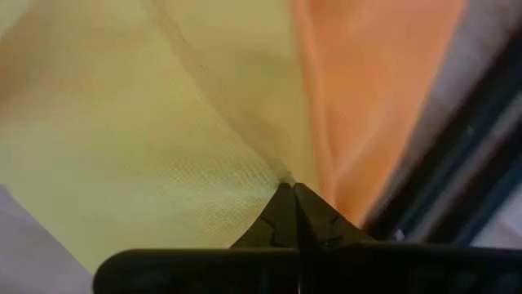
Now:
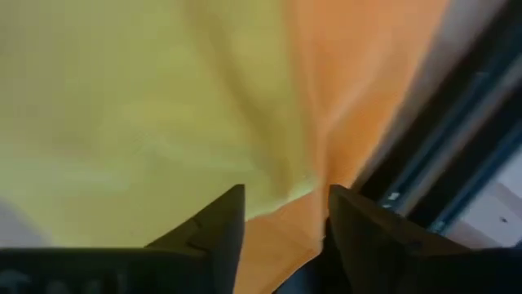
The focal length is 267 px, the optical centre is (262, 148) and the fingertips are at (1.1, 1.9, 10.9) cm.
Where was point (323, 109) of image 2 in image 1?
[335, 161]
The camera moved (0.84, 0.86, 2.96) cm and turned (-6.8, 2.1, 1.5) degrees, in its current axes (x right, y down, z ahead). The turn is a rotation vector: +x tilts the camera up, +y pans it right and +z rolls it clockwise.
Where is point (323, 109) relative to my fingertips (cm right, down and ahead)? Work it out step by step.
Same point in image 1: (335, 161)
Lens distortion: small
Corrected for the turn = (335, 161) rotated by (6.8, -2.1, -1.5) degrees = (325, 128)
Shift in y = 128 − 109 = 19 px
Pixels from centre = 128 − 148 = -20 px
Depth = (focal length × move down − pixels from centre × move ahead) / shift = (267 × 0.86 − (-20) × 2.96) / 19 = (229.62 − (-59.2)) / 19 = 288.82 / 19 = 15.2 cm
Right of the camera = (x − centre x) × depth / focal length = (323 − 262) × 15.2 / 267 = 3.5 cm
Down from the camera = (y − centre y) × depth / focal length = (109 − 148) × 15.2 / 267 = -2.2 cm
Offset = (right, down, depth) − fingertips = (3.5, -2.2, 15.2) − (1.1, 1.9, 10.9) = (2.4, -4.1, 4.3) cm
Between the fingers? no
